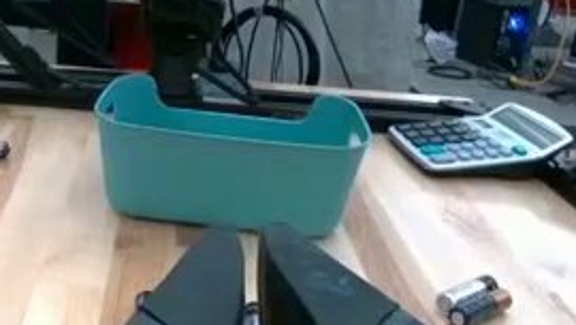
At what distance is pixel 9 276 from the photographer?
0.414 metres

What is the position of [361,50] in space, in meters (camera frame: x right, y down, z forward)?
(0.244, -0.390, 2.462)

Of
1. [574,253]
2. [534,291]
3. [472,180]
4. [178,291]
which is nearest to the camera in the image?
[178,291]

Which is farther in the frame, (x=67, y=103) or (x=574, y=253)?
(x=67, y=103)

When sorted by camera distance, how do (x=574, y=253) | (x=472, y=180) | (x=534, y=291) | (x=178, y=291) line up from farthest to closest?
(x=472, y=180) > (x=574, y=253) > (x=534, y=291) > (x=178, y=291)

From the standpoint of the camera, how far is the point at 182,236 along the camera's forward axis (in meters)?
0.498

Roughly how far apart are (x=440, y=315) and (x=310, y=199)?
114 mm

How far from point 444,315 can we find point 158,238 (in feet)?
0.644

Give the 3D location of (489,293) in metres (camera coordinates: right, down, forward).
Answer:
(0.125, 0.083, 0.470)

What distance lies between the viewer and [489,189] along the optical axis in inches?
26.48

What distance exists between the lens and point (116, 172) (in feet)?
1.621

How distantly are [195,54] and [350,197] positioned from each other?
0.783 ft

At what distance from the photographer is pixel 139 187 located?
19.51 inches

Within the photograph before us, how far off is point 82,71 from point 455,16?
167.29 inches

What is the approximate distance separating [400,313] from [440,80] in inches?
173.61

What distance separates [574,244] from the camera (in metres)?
0.588

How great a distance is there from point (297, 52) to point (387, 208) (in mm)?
998

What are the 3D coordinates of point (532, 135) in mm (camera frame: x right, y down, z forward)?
(236, -27, 729)

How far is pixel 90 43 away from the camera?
1.085 m

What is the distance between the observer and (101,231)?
486mm

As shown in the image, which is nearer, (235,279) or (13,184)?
(235,279)

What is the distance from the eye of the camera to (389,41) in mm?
2477

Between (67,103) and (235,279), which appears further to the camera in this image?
(67,103)
